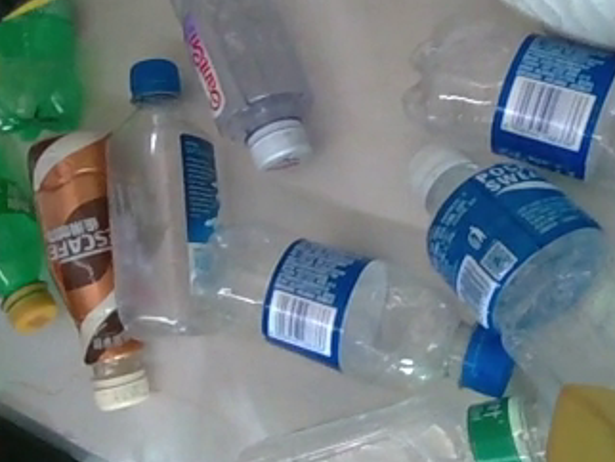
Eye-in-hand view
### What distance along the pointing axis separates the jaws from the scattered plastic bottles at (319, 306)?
21.0 cm ahead.

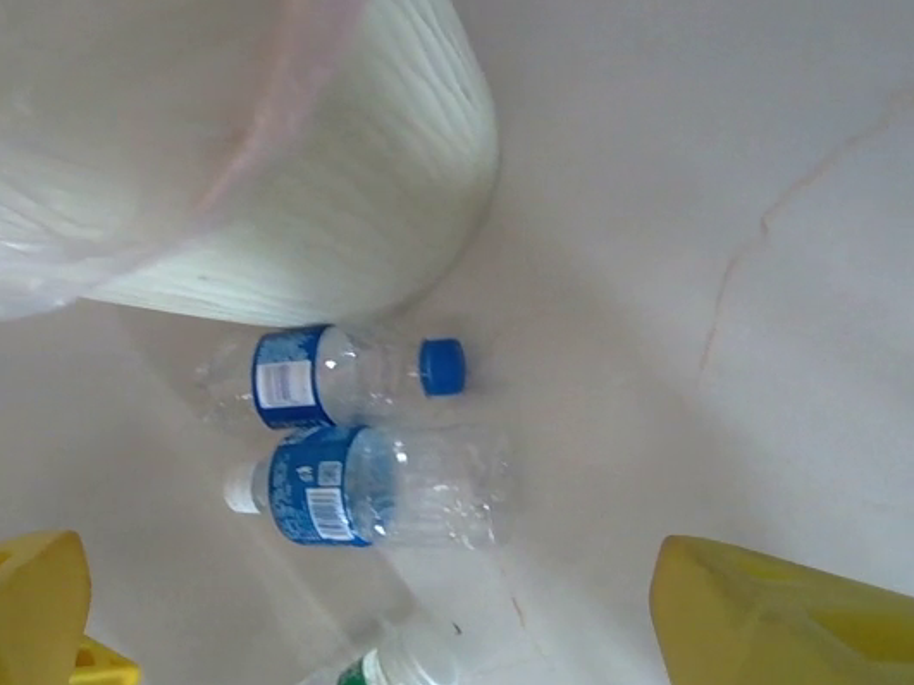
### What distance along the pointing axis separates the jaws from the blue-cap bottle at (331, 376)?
23.9 cm ahead.

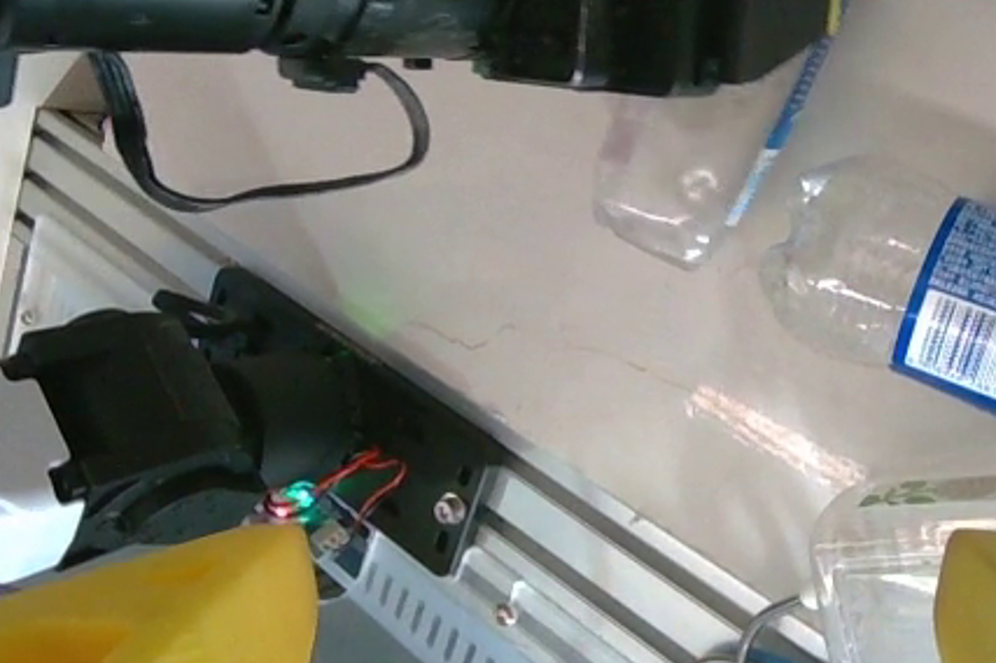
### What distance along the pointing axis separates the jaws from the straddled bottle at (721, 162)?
24.9 cm ahead.

